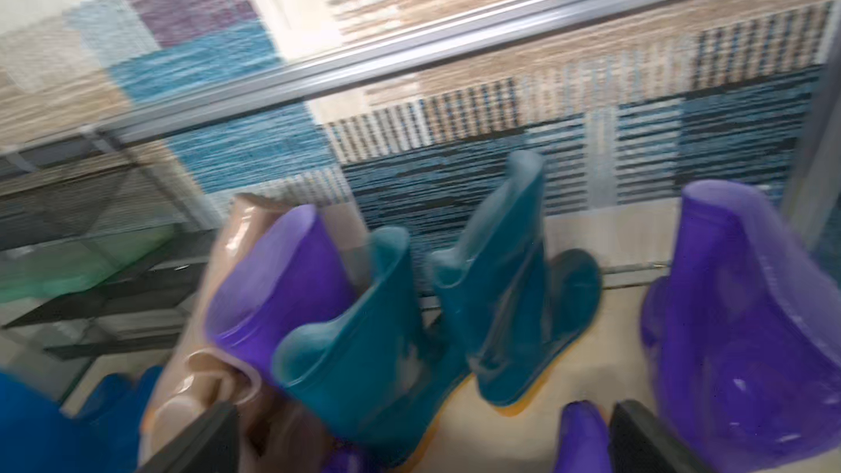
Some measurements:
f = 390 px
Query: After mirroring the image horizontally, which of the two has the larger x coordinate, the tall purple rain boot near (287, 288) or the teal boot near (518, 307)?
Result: The tall purple rain boot
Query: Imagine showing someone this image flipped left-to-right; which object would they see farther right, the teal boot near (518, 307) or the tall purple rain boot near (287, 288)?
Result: The tall purple rain boot
